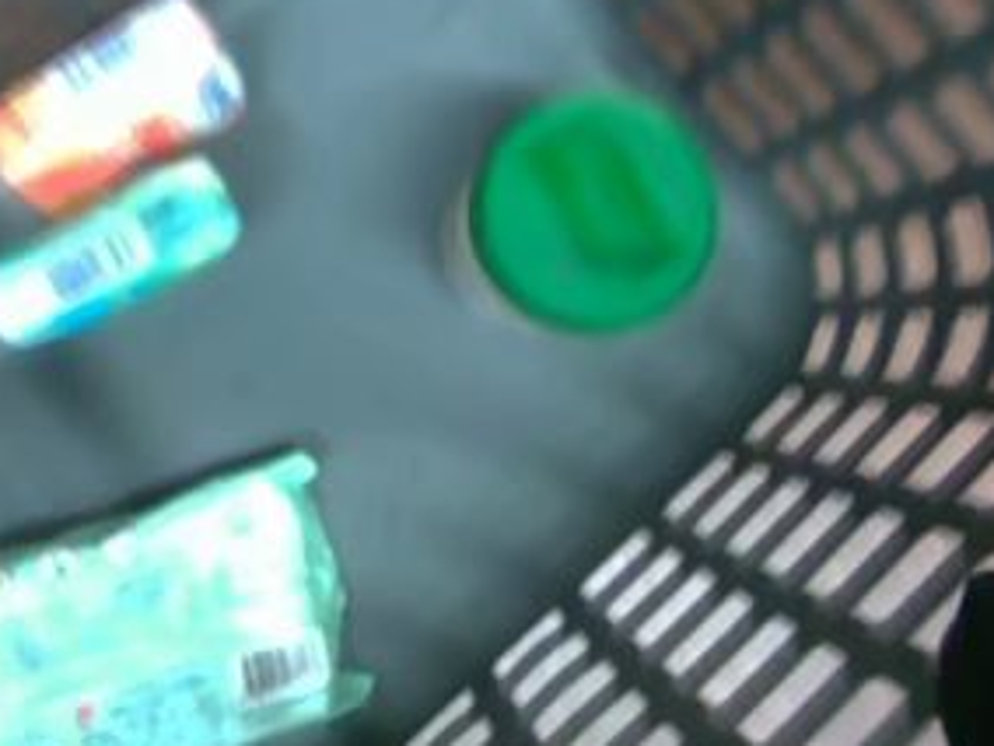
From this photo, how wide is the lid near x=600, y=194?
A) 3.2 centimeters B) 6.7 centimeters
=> B)
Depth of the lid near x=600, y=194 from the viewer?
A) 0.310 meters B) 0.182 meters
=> A)
